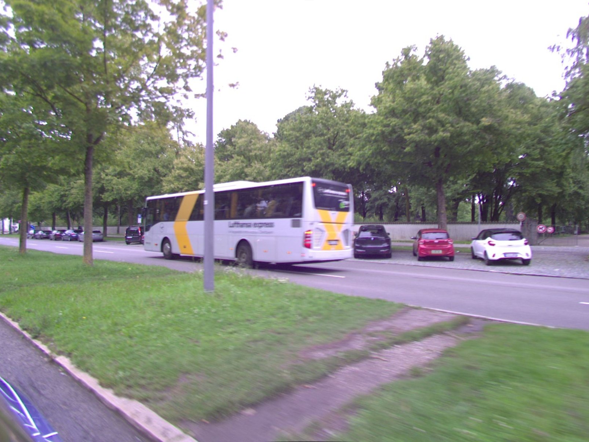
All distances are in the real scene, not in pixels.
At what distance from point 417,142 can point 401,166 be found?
1.62 meters

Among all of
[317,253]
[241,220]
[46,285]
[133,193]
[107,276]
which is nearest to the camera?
[46,285]

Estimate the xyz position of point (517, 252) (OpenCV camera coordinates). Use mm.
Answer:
(9098, 1241, 14561)

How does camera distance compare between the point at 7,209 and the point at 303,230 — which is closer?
the point at 303,230

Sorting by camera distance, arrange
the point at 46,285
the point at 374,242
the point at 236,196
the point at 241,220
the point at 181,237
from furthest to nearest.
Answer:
the point at 181,237, the point at 236,196, the point at 241,220, the point at 374,242, the point at 46,285

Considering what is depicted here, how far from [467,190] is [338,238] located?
25.5 meters

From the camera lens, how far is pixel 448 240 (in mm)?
16733

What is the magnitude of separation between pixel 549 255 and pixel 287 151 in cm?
1587

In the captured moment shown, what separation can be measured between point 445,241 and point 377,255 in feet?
20.4

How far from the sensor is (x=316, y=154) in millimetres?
22923

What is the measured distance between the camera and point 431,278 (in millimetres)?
10884

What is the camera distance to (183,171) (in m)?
38.0

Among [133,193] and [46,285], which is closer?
[46,285]

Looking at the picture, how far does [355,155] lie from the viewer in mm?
20509

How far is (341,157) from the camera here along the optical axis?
75.0 ft

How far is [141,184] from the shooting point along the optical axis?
40.3 m

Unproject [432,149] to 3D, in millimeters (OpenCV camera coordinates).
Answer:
(7372, -3719, 19290)

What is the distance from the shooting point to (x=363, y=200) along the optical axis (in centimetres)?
1181

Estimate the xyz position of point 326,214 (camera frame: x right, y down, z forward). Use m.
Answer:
(0.98, -0.20, 11.06)

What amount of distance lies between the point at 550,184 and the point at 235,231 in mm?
30034

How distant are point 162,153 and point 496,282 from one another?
126ft

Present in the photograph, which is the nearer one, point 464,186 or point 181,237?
point 181,237

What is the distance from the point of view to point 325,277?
11.3 m
